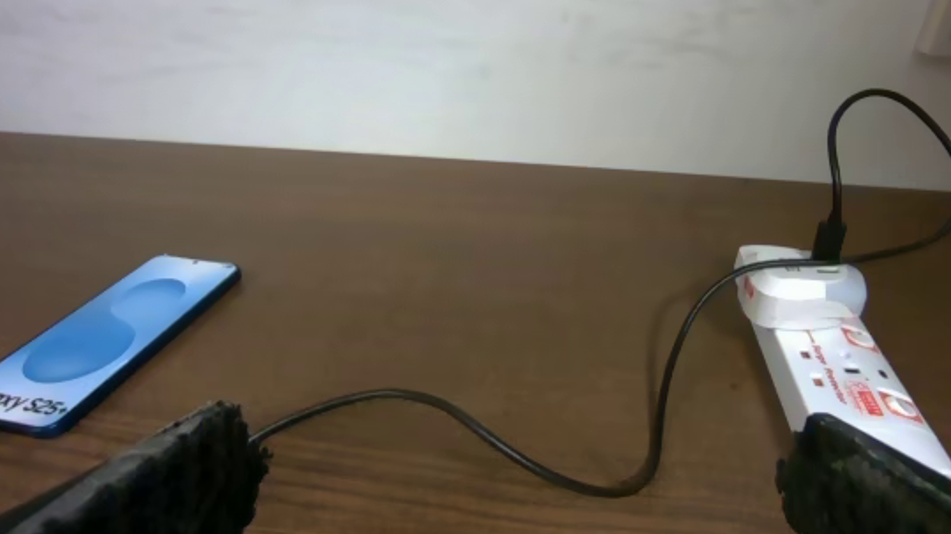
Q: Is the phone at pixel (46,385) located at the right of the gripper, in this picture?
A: no
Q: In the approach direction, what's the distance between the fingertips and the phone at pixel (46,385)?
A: roughly 6.9 inches
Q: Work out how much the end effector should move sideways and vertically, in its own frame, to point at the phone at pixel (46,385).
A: 10.5 inches to the left; 5.4 inches down
